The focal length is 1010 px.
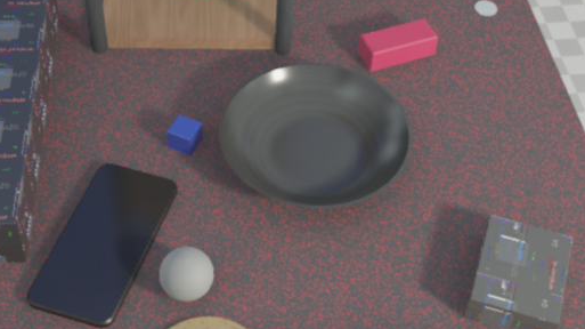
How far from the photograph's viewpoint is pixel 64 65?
0.978 metres

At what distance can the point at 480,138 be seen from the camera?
37.01 inches

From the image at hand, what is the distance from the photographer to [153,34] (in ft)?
3.246

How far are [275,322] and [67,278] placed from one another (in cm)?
17.0

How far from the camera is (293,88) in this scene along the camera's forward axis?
3.111 feet

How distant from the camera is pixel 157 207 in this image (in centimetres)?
86.4

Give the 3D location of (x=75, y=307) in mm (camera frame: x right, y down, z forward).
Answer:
(-170, 112, 798)

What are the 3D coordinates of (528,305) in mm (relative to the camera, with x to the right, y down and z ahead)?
(185, 110, 791)

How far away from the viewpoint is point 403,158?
882mm

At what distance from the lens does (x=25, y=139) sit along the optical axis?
0.844 meters

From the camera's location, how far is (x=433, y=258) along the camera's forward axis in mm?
852

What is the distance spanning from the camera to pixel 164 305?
2.664 feet

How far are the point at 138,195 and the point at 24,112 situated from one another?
120 mm

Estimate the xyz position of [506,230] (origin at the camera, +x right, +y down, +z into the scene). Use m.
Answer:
(0.178, 0.054, 0.837)
